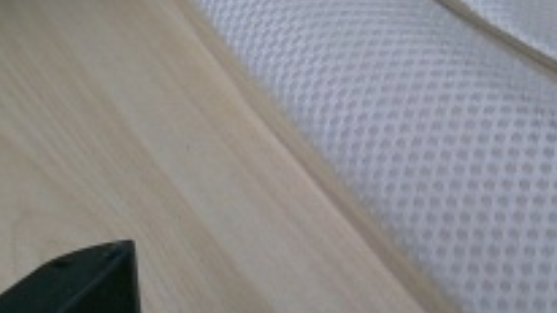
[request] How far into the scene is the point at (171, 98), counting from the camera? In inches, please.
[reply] Roughly 7.5 inches
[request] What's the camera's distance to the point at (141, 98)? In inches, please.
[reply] Roughly 7.5 inches
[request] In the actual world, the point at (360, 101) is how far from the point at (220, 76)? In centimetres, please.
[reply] Roughly 4.9 centimetres
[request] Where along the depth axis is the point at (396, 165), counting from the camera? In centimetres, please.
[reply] Roughly 15.3 centimetres
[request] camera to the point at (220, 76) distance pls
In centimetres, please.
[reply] Roughly 19.2 centimetres
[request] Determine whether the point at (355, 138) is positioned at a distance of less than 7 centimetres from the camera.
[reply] No
